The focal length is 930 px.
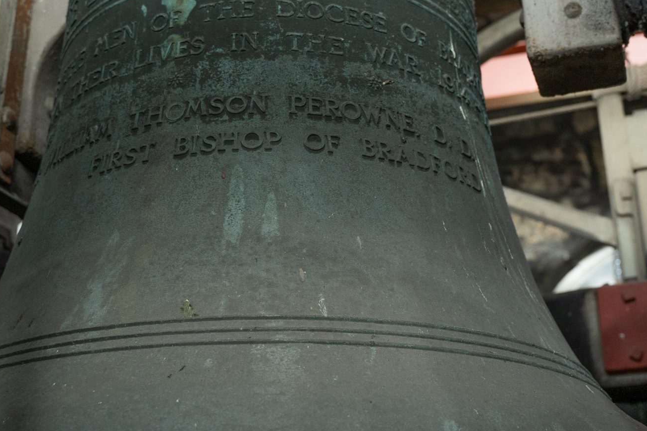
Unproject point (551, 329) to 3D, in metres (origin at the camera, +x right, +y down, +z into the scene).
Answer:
(0.28, 0.14, 1.13)

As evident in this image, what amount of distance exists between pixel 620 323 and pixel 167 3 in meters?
2.00

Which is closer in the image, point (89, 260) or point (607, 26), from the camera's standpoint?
point (89, 260)

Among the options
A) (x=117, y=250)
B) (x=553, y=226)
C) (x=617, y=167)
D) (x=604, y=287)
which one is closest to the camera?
(x=117, y=250)

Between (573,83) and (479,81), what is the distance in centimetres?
66

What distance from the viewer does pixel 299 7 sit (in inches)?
46.1

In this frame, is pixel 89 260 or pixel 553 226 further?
pixel 553 226

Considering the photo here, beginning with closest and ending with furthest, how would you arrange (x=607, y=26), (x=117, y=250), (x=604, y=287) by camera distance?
(x=117, y=250) < (x=607, y=26) < (x=604, y=287)

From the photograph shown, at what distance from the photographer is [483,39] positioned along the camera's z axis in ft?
14.4

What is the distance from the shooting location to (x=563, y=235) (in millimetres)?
6219

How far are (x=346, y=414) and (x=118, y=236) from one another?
38cm

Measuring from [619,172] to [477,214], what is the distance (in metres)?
3.42

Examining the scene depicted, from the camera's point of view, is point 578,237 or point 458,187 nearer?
point 458,187

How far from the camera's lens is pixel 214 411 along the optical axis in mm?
797

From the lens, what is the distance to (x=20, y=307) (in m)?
1.05

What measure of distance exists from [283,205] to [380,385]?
0.88 ft

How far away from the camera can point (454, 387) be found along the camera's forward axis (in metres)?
0.87

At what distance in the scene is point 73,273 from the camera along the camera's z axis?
3.44 ft

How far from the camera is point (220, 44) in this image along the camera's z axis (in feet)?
3.75

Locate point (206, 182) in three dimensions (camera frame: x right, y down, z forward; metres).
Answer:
(-0.13, -0.04, 1.06)

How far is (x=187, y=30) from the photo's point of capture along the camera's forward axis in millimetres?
1169

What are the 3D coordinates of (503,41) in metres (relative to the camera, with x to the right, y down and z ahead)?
(0.84, -0.82, 4.33)

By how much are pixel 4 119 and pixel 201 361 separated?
4.76 feet
